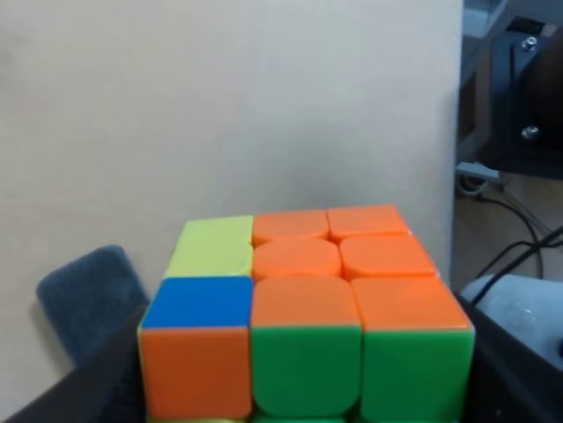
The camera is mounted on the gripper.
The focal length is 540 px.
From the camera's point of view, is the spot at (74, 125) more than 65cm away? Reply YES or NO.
NO.
